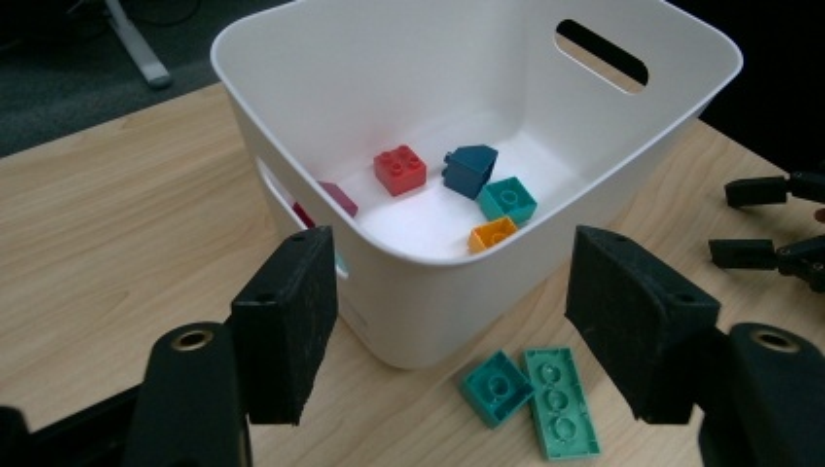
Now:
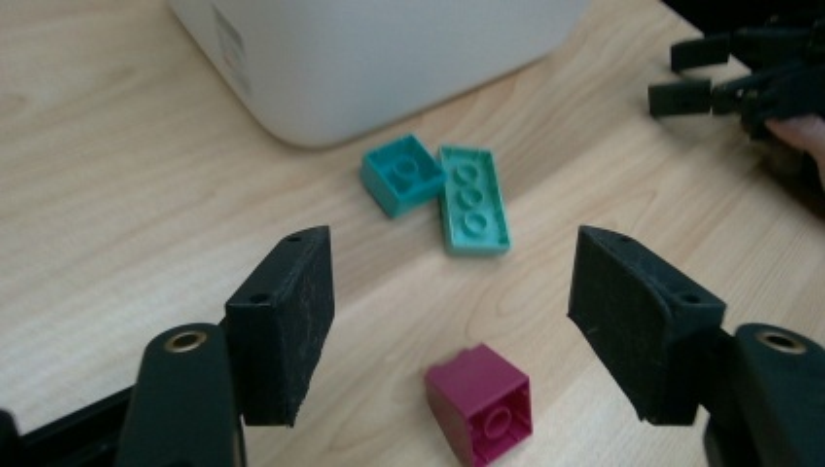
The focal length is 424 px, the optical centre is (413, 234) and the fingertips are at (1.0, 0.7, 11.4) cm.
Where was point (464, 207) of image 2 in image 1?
[551, 409]
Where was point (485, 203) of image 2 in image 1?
[571, 406]
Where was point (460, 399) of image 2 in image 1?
out of view
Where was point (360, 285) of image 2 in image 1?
out of view
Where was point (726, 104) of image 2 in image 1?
[792, 269]
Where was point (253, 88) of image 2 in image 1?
[368, 323]
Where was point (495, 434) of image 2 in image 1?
out of view
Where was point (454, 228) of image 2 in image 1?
[546, 431]
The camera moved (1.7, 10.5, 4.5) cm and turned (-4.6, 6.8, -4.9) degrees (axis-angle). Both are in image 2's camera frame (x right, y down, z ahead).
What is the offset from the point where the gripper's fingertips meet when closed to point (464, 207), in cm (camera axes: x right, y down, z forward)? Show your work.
In image 1: (551, 409)
Lens distortion: small
With the camera's turn undone = (551, 409) rotated by (4.6, -6.8, 4.9) degrees = (481, 374)
Parallax in y = 374 - 207 = 167 px
Pixels from centre = 374 - 234 = 140 px
Depth = (focal length * move down - pixels from centre * move ahead) / parallax = (424 * 10.5 - 140 * 4.5) / 167 = (4452 - 630) / 167 = 3822 / 167 = 22.9 cm
Right of the camera = (x - centre x) * depth / focal length = (464 - 413) * 22.9 / 424 = 2.8 cm
Down from the camera = (y - centre y) * depth / focal length = (207 - 234) * 22.9 / 424 = -1.5 cm
From the fingertips = (right, down, depth) - fingertips = (2.8, -1.5, 22.9) - (1.0, 0.7, 11.4) = (1.8, -2.2, 11.5) cm
Would the fingertips close on that exact spot? no
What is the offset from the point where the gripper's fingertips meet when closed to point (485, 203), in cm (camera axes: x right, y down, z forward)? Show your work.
In image 1: (571, 406)
Lens distortion: small
With the camera's turn undone = (571, 406) rotated by (4.6, -6.8, 4.9) degrees = (500, 372)
Parallax in y = 372 - 203 = 169 px
Pixels from centre = 372 - 234 = 138 px
Depth = (focal length * move down - pixels from centre * move ahead) / parallax = (424 * 10.5 - 138 * 4.5) / 169 = (4452 - 621) / 169 = 3831 / 169 = 22.7 cm
Right of the camera = (x - centre x) * depth / focal length = (485 - 413) * 22.7 / 424 = 3.9 cm
Down from the camera = (y - centre y) * depth / focal length = (203 - 234) * 22.7 / 424 = -1.7 cm
From the fingertips = (right, down, depth) - fingertips = (3.9, -1.7, 22.7) - (1.0, 0.7, 11.4) = (2.9, -2.4, 11.3) cm
Would the fingertips close on that exact spot? no
